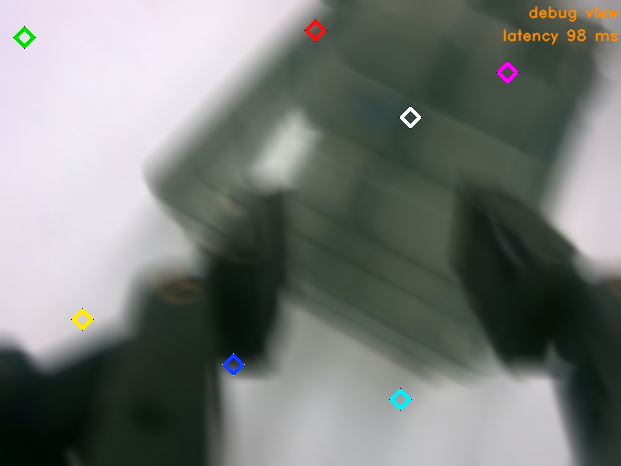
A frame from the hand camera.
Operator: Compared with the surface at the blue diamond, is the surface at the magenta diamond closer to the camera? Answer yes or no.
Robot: No
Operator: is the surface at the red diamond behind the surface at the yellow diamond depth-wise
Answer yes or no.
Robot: Yes
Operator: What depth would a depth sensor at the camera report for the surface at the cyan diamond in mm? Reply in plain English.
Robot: The depth is 168 millimetres.
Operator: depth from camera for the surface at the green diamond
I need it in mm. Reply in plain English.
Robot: Around 251 millimetres.
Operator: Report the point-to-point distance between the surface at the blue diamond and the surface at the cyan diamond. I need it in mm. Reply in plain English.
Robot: Looks like 104 millimetres.
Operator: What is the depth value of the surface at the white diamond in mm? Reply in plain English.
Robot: Looks like 194 millimetres.
